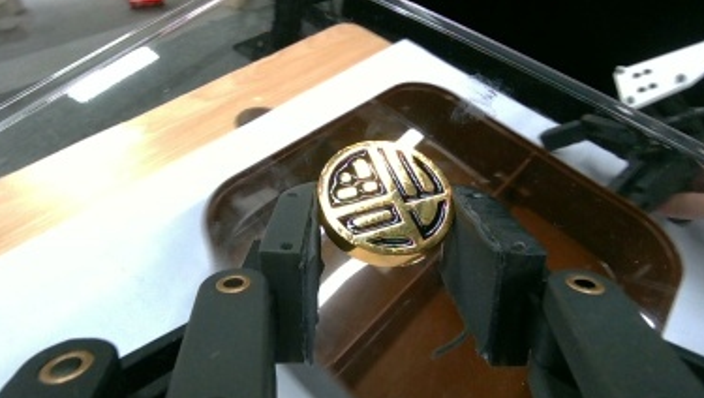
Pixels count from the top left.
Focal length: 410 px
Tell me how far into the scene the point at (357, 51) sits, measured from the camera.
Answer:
The camera is 51.2 centimeters from the point at (357, 51).
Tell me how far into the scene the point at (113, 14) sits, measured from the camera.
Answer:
The camera is 171.7 centimeters from the point at (113, 14).
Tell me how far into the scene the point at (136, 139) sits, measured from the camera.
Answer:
The camera is 36.5 centimeters from the point at (136, 139).
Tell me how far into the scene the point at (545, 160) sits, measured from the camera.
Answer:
The camera is 33.5 centimeters from the point at (545, 160).
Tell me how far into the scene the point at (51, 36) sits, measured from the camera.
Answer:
The camera is 156.4 centimeters from the point at (51, 36).
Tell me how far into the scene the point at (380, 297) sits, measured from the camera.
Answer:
The camera is 29.2 centimeters from the point at (380, 297).
